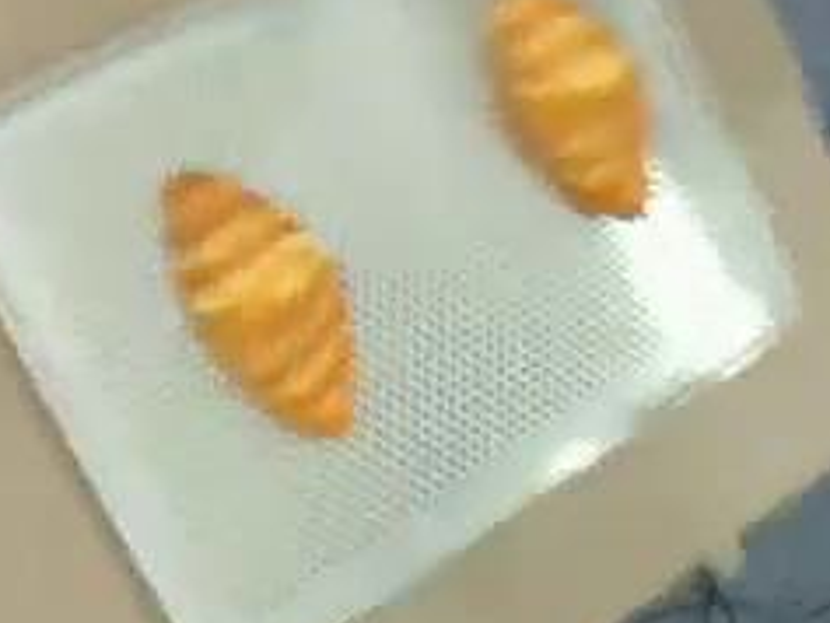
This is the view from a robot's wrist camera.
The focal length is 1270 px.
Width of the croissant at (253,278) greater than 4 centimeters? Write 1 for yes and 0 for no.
1
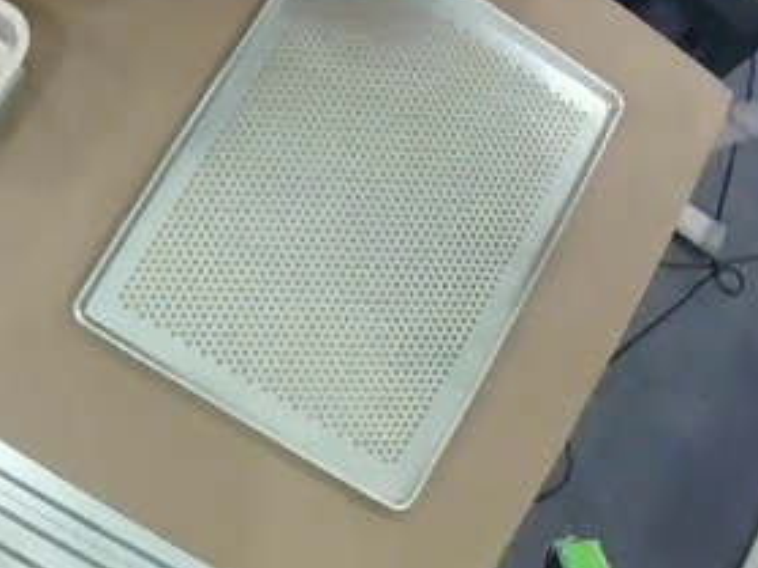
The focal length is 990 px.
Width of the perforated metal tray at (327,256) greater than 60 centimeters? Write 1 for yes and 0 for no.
0
